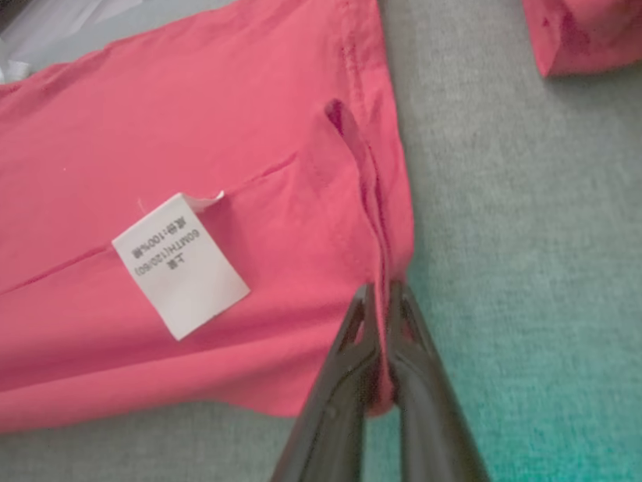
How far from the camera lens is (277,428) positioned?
0.113 metres

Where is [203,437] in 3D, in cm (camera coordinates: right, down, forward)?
(-3.6, 6.1, 12.1)

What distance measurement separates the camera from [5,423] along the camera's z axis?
5.33 inches

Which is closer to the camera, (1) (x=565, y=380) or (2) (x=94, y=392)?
(1) (x=565, y=380)

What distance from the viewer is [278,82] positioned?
175mm

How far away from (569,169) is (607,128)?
0.069 feet

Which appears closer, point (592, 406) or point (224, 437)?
point (592, 406)

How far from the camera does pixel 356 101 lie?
14.6cm

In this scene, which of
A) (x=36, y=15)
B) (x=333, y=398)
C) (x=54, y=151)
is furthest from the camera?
(x=36, y=15)

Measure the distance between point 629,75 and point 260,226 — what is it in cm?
14.1

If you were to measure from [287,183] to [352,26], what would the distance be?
0.076 metres

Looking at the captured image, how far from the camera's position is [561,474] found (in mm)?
81

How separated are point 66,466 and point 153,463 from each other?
3.6 cm

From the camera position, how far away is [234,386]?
115 millimetres

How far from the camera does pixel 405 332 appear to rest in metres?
0.084

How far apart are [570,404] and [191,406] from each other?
113 millimetres

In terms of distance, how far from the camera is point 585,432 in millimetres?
82

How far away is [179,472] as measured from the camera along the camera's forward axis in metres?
0.120

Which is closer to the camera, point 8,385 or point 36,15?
point 8,385

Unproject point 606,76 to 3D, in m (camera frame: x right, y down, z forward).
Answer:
(0.101, -0.059, 0.125)

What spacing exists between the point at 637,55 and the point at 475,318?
10.0 centimetres

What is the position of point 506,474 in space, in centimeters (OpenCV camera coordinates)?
(4.6, 5.8, 8.6)

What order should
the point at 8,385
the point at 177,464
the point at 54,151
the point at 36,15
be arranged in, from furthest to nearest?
the point at 36,15
the point at 54,151
the point at 8,385
the point at 177,464
